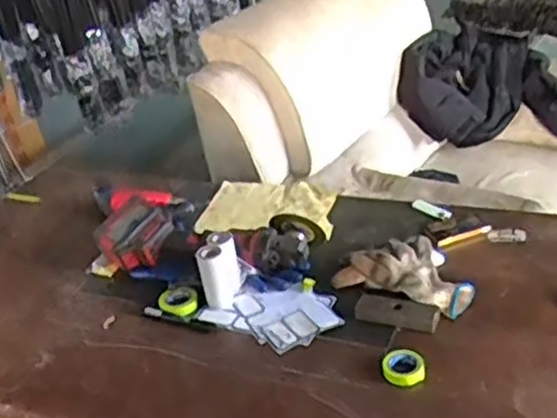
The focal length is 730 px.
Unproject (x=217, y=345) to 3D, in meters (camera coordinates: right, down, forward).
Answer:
(-0.096, 0.213, 1.132)

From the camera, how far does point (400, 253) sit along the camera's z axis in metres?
1.211

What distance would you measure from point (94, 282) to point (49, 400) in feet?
0.966

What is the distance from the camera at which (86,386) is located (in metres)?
1.105

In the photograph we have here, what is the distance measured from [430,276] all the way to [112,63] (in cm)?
199.4

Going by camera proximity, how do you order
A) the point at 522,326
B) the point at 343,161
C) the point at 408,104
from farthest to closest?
the point at 408,104, the point at 343,161, the point at 522,326

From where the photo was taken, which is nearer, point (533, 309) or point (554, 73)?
point (533, 309)

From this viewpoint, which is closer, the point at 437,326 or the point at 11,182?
the point at 437,326

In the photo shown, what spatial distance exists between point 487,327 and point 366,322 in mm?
180

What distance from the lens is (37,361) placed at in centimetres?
114.6

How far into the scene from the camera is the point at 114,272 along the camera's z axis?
134.4 cm

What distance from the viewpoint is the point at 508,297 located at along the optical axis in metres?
1.122

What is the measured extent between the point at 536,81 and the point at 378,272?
5.180 ft

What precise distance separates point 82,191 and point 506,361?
1.058 metres

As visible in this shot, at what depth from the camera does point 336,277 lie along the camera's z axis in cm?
120.7

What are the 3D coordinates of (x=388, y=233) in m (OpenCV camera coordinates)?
(0.205, 0.045, 1.351)

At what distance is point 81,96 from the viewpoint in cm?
261.6

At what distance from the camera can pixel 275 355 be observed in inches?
43.05

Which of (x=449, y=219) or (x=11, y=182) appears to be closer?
(x=449, y=219)

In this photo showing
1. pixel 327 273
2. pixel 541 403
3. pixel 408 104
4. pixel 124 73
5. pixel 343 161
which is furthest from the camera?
pixel 124 73

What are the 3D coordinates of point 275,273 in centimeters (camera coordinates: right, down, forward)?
(-0.5, 11.0, 123.3)

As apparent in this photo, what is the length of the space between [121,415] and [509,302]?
1.987 feet

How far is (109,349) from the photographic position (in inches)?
45.41
